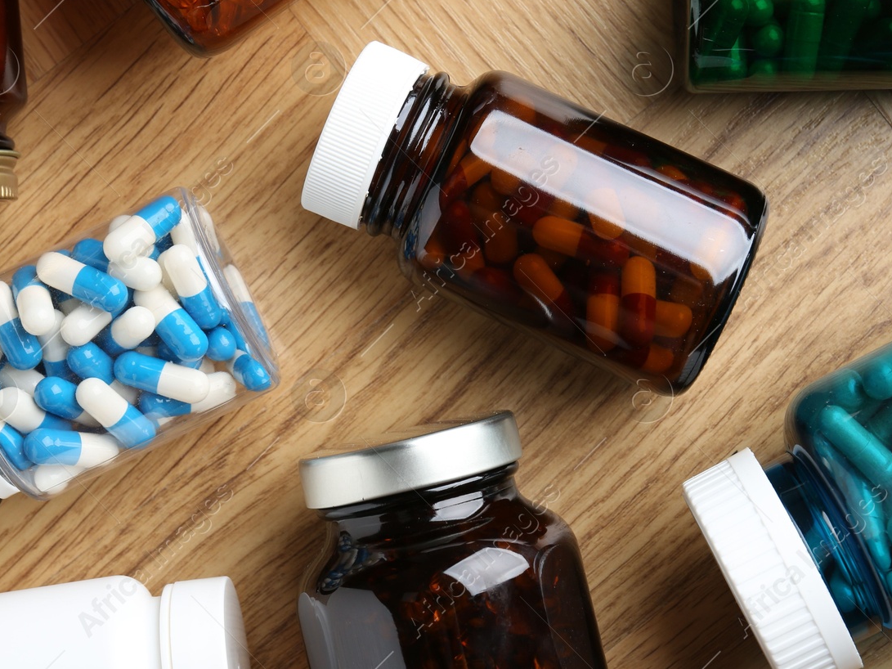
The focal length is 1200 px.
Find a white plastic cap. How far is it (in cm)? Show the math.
Pixel: (358, 132)
Edge pixels: (323, 215), (394, 47)
Size in pixels = sqrt((394 - 323)^2 + (215 - 47)^2) = 182 px
Real size ≈ 3.9 cm
Distance = focal length * real size / size in pixels = 1200 * 3.9 / 182 = 25.7 cm
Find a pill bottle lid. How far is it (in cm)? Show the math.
Pixel: (410, 461)
Edge pixels: (303, 487), (518, 435)
Size in pixels = sqrt((518 - 303)^2 + (487 - 435)^2) = 221 px
Real size ≈ 4.6 cm
Distance = focal length * real size / size in pixels = 1200 * 4.6 / 221 = 25.0 cm
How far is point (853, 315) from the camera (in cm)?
28.6
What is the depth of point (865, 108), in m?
0.287
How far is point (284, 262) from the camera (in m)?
0.284
